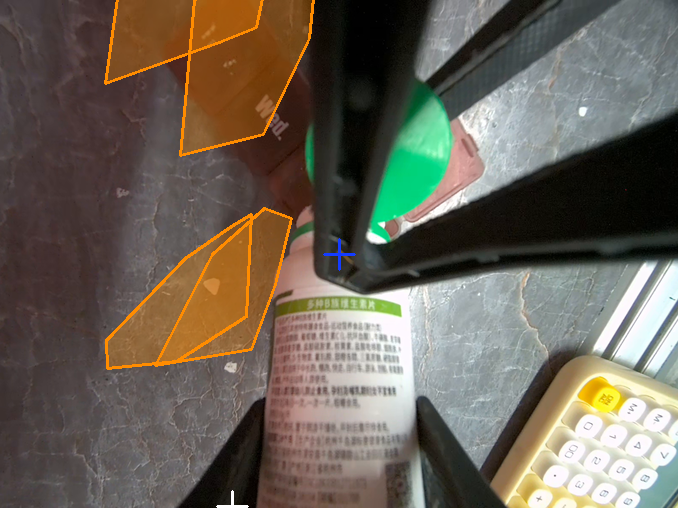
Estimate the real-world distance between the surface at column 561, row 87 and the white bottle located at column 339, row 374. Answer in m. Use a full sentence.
The surface at column 561, row 87 and the white bottle located at column 339, row 374 are 0.174 meters apart.
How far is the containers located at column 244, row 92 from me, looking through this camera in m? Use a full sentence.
Looking through the camera, the containers located at column 244, row 92 are about 0.115 meters away.
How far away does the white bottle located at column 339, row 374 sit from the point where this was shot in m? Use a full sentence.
The camera sees the white bottle located at column 339, row 374 at a depth of 0.076 meters.
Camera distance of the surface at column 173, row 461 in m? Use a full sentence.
In camera coordinates, the surface at column 173, row 461 has a depth of 0.182 meters.
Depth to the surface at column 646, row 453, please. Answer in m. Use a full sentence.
The camera depth at the surface at column 646, row 453 is 0.179 meters.
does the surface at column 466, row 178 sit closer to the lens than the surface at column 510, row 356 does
yep
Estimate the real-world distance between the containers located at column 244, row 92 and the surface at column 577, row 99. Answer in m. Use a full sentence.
The actual distance between the containers located at column 244, row 92 and the surface at column 577, row 99 is close to 0.167 meters.
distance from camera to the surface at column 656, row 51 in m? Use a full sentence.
The camera depth at the surface at column 656, row 51 is 0.147 meters.
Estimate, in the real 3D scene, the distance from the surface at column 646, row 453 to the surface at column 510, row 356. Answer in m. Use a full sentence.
Measured point to point, the surface at column 646, row 453 and the surface at column 510, row 356 are 0.098 meters apart.
